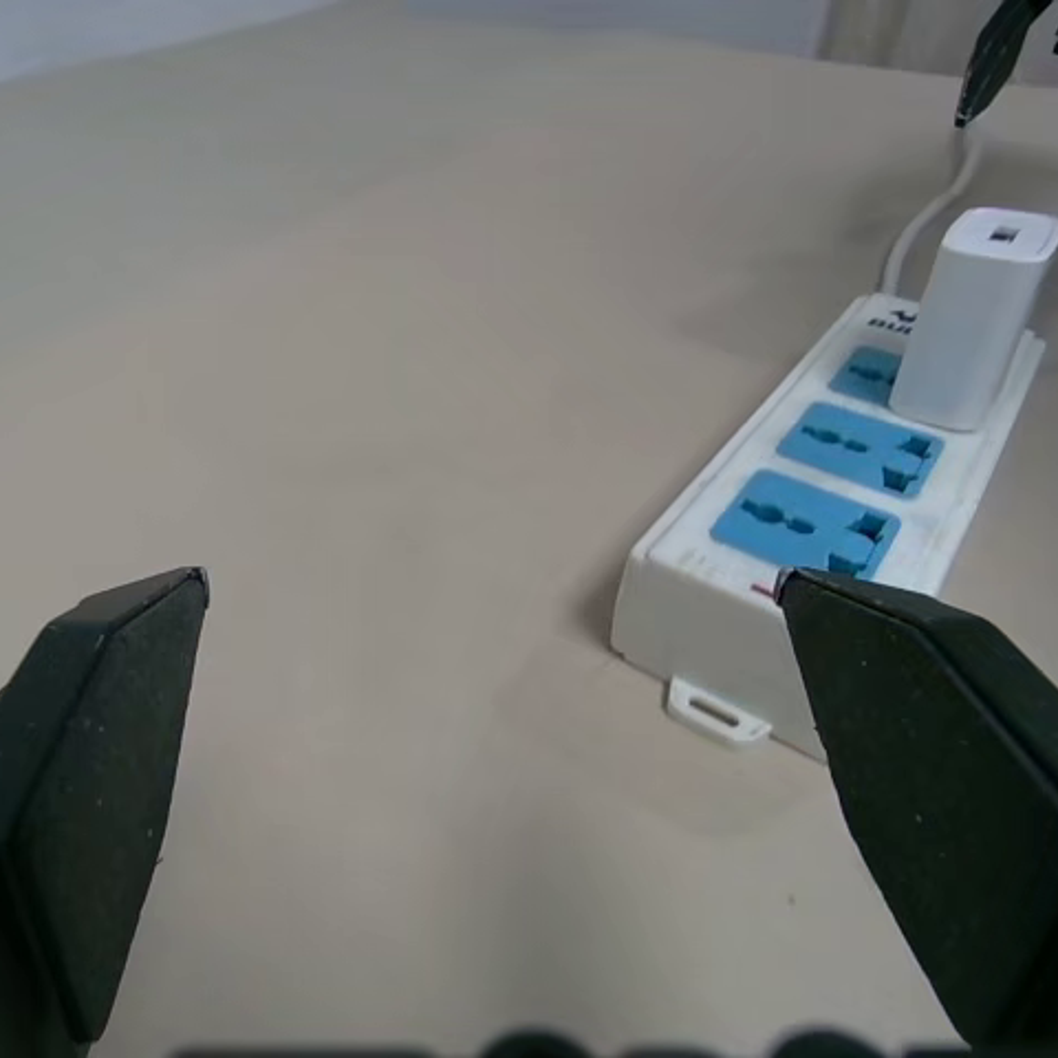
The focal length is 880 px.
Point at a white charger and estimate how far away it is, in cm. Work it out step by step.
Pixel: (997, 252)
Edges: (927, 421), (1014, 211)
Size in the image = √((1014 - 927)² + (421 - 211)²) = 227 px
Physical size ≈ 5.5 cm
Depth = focal length × physical size / size in the image = 880 × 5.5 / 227 = 21.3 cm
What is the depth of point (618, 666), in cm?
20.3
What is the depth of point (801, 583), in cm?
10.2
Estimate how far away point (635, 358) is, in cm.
31.6
